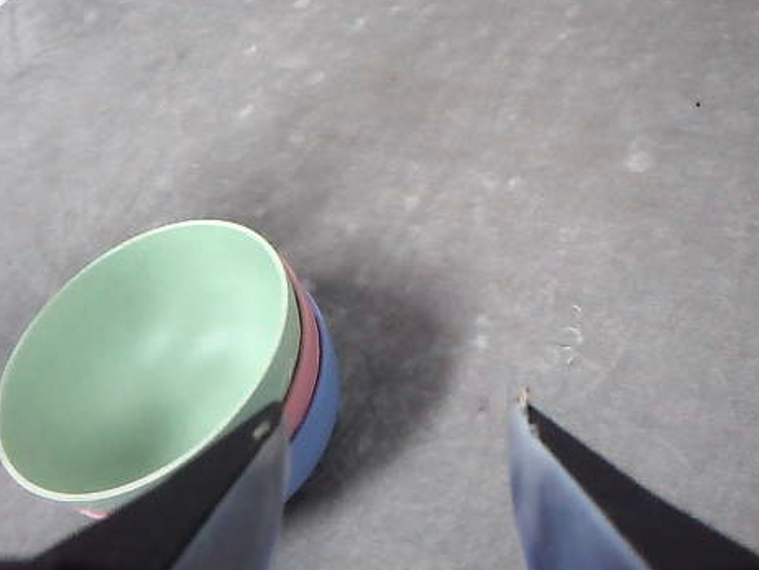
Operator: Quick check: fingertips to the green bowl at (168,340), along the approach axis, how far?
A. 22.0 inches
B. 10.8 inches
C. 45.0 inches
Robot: B
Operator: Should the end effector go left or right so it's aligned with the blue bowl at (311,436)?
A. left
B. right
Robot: A
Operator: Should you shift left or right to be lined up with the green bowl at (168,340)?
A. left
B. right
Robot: A
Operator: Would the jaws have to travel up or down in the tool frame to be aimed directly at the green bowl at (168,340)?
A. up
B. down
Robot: B
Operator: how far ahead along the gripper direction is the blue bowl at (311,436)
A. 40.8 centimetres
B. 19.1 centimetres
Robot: B
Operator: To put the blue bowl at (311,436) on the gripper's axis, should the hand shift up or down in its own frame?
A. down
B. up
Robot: A
